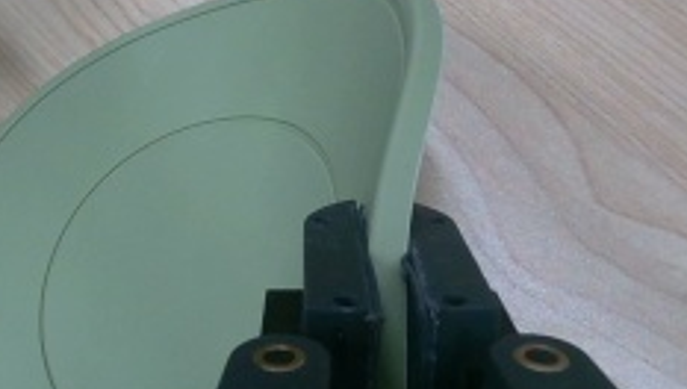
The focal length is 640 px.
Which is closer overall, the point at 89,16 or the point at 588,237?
the point at 588,237

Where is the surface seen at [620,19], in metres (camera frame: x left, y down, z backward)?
(-0.073, -0.046, -0.173)

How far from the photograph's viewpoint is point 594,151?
0.160 m

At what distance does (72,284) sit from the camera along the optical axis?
0.156 meters

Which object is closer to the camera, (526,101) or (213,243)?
(213,243)

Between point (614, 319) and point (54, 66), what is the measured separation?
0.177 meters

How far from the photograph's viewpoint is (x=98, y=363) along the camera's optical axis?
0.465ft

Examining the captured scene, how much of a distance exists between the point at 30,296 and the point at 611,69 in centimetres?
15.9

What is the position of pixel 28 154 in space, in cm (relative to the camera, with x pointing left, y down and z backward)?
(8.6, -1.1, -17.1)

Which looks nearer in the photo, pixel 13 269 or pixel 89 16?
pixel 13 269

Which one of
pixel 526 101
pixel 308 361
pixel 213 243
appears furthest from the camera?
pixel 526 101

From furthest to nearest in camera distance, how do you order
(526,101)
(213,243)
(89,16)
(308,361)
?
(89,16) → (526,101) → (213,243) → (308,361)

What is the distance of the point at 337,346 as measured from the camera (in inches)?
3.04

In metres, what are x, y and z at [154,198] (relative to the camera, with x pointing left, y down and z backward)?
(0.047, 0.001, -0.159)

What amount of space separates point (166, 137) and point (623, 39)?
121mm

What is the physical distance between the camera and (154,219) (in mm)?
156

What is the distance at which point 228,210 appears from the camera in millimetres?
148

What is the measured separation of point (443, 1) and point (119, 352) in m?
0.128

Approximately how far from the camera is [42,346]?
0.491 feet

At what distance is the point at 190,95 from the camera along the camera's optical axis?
16.5 cm

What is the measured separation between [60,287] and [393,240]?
0.101 metres

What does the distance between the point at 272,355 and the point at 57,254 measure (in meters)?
0.108

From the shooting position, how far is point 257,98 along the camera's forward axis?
15.8 centimetres
